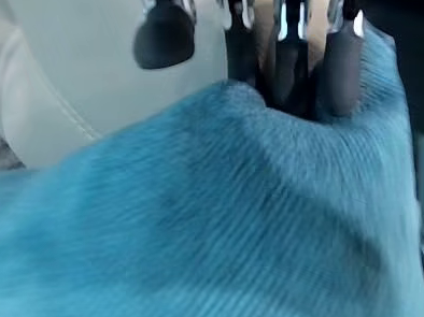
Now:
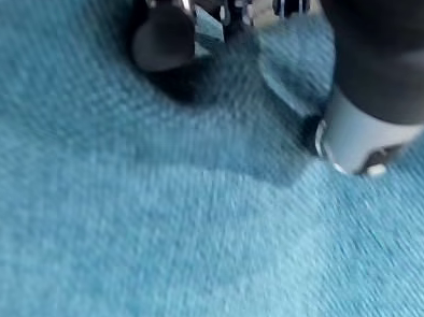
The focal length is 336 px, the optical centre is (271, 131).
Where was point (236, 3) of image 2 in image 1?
on the gripper
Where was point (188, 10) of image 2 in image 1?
on the gripper
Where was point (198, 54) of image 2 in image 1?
on the gripper
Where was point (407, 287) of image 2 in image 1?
out of view
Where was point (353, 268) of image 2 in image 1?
out of view
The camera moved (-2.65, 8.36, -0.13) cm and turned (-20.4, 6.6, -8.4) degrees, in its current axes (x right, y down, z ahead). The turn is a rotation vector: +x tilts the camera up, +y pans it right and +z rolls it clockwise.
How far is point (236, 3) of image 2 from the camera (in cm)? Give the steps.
Match in image 1: it moves with the camera, so can't triangulate
Depth ≈ 14.4 cm
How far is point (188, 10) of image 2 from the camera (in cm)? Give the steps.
Match in image 1: it moves with the camera, so can't triangulate
Depth ≈ 10.6 cm
